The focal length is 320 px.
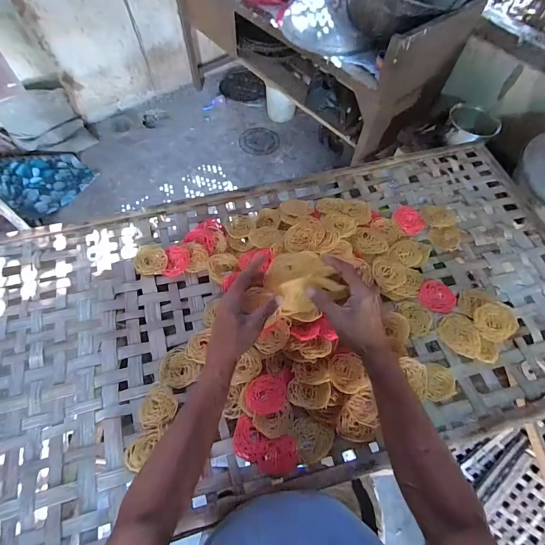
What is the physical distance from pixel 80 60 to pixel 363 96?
60.87 inches

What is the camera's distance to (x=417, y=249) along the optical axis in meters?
0.67

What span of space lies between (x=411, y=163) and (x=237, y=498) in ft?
2.57

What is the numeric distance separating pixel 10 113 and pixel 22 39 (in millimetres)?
354

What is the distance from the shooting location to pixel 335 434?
500 millimetres

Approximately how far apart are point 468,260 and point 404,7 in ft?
3.05

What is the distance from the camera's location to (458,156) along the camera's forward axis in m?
0.79

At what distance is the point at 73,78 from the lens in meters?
1.76

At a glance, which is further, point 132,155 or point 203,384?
point 132,155

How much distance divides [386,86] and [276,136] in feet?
3.15

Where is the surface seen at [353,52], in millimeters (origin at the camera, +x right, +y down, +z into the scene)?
(311, -847, 1225)

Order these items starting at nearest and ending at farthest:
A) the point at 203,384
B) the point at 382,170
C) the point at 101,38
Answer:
the point at 203,384, the point at 382,170, the point at 101,38

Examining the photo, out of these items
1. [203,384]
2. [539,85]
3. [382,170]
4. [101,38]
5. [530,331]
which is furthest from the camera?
[101,38]

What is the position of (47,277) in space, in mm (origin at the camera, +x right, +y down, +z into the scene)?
(-439, 9, 620)

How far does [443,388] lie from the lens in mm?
536

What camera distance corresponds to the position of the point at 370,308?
0.43 meters

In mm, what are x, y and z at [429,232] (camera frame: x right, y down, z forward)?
(341, -87, 689)

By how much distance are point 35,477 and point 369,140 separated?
1419 millimetres

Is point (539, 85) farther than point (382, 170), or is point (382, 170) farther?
point (539, 85)

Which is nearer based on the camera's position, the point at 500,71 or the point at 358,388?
the point at 358,388

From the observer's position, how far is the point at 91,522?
1.462ft

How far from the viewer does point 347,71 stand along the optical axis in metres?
1.23

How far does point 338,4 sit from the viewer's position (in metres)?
1.25
